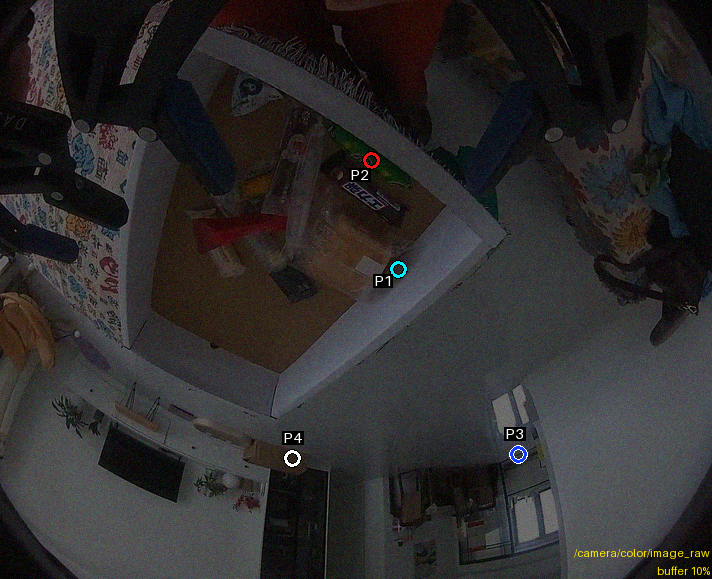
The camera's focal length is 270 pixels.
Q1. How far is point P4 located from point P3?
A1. I get 3.587 metres.

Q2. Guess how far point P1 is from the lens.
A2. Around 0.324 metres.

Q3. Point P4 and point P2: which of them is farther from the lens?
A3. My answer is point P4.

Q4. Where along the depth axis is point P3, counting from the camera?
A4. Its depth is about 3.126 metres.

